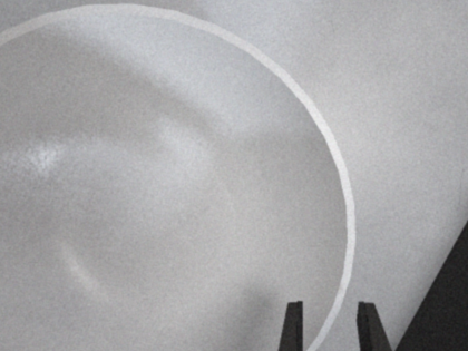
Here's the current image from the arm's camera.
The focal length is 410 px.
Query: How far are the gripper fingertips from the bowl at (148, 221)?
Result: 9.3 cm in a straight line.
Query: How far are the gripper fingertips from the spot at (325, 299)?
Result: 1.2 cm in a straight line.
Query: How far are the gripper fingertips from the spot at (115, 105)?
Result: 12.0 cm in a straight line.
